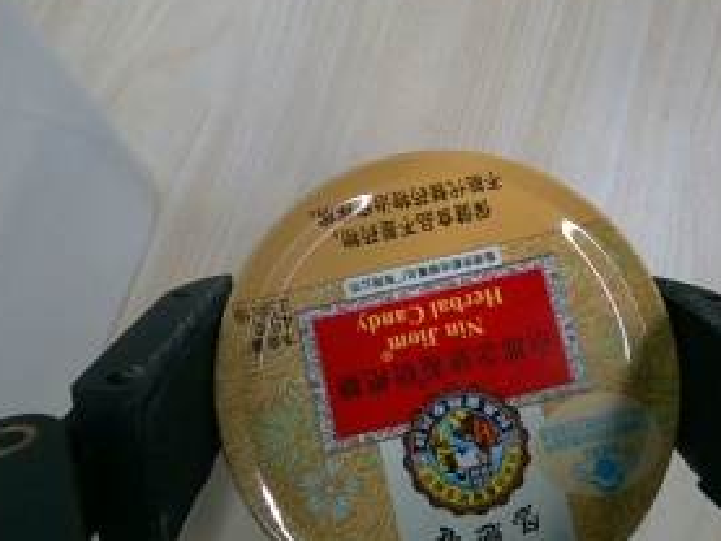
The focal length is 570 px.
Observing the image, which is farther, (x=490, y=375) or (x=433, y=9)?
(x=433, y=9)

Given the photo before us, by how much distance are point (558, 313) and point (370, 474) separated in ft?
0.12

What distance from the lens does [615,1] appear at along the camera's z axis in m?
0.18

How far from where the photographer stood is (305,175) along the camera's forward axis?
17.0 cm

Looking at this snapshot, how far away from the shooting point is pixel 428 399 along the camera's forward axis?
79 mm

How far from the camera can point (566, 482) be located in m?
0.08

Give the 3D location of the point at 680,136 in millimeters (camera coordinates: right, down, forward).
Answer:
(101, -42, 172)

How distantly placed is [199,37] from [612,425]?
0.17 m

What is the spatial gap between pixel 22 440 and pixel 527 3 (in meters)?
0.18

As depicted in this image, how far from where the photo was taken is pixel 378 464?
3.09 inches

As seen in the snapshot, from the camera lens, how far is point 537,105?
17.5 cm

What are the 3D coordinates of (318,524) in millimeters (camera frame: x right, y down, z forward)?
(-6, 35, 78)

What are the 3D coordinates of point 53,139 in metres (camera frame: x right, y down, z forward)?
(-0.091, -0.039, 0.173)

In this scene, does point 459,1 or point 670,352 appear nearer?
point 670,352

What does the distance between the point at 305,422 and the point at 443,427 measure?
0.064 ft

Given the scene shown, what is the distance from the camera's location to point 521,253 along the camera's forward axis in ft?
0.27

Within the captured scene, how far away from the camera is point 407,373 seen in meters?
0.08

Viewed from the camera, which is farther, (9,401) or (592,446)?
(9,401)

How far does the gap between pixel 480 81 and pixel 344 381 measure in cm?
13.0

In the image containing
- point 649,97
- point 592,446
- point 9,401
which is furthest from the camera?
point 649,97

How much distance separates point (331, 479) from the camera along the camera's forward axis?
78mm

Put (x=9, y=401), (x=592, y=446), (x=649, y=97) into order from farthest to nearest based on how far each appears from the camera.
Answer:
(x=649, y=97)
(x=9, y=401)
(x=592, y=446)

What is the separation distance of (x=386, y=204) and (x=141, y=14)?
0.14 m
